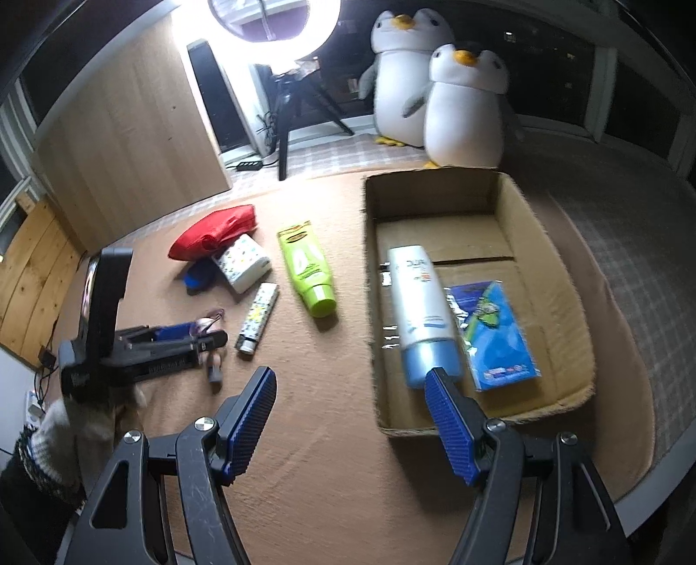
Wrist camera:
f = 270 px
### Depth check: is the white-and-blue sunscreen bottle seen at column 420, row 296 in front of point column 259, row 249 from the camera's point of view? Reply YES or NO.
YES

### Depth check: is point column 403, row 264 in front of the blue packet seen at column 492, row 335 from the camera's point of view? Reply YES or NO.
NO

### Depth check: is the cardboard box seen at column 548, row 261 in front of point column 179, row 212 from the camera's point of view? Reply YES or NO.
YES

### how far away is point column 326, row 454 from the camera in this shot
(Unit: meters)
~0.196 meters

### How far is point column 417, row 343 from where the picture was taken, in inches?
~7.7 inches

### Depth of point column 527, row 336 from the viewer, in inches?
~8.1 inches

